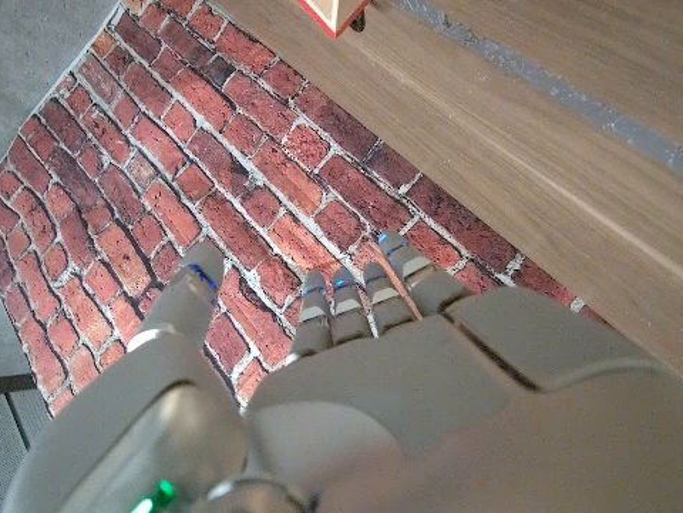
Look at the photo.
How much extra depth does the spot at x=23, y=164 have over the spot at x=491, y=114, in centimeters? 38.0 cm.
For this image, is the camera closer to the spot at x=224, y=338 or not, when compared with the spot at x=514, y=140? No.
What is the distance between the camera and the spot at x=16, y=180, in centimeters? 71.7 cm.
